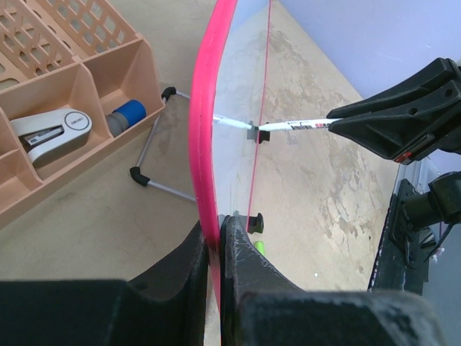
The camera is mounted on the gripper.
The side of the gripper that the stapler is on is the left.
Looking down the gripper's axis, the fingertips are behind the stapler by 130 millimeters.
